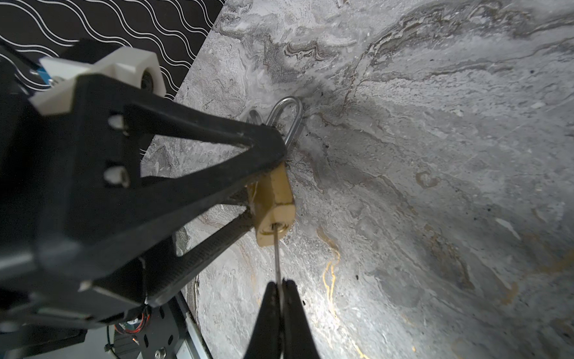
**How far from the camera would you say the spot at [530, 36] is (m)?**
0.156 m.

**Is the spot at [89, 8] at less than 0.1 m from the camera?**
Nope.

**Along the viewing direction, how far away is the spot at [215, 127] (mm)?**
90 mm.

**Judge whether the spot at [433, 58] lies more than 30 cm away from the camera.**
Nope.

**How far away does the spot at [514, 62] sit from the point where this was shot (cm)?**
15.8 cm.

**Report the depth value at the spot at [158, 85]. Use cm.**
14.8 cm.

